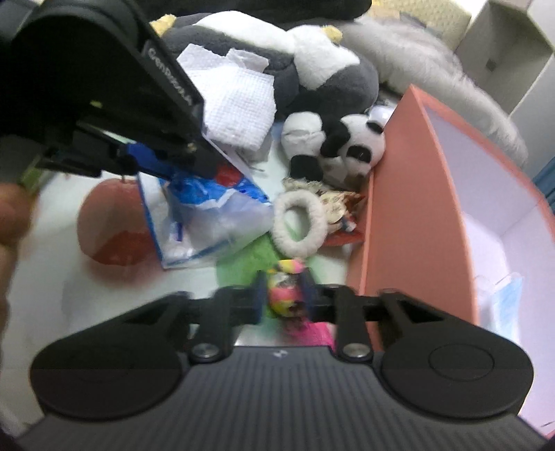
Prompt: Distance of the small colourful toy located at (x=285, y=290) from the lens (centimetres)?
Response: ~16.6 cm

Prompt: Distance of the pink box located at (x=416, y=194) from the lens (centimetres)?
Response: ~15.7 cm

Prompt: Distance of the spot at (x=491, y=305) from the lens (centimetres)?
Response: ~19.3 cm

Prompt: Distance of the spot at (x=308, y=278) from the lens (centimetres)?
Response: ~11.9 cm

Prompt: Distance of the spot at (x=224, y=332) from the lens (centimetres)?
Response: ~6.5 cm

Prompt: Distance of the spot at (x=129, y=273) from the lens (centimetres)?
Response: ~15.8 cm

